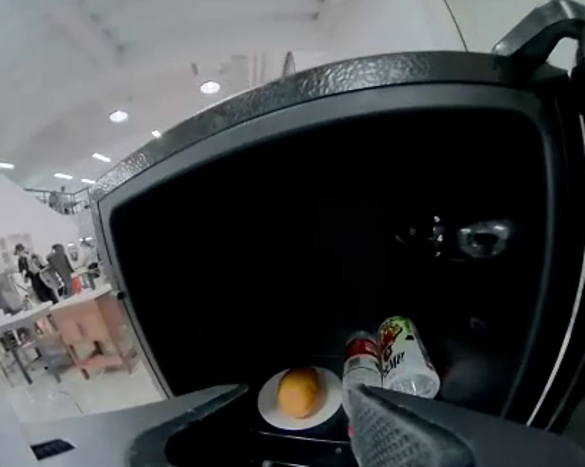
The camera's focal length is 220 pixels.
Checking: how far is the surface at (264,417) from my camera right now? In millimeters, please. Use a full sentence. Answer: The camera sees the surface at (264,417) at a depth of 289 millimeters.
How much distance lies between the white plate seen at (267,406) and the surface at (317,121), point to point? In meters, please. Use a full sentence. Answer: The distance separating the white plate seen at (267,406) and the surface at (317,121) is roughly 0.421 meters.
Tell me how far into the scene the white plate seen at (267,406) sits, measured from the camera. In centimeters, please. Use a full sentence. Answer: The white plate seen at (267,406) has a depth from the camera of 31.1 centimeters.
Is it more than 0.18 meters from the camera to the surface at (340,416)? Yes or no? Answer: yes
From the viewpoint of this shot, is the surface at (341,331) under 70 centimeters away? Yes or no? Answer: yes
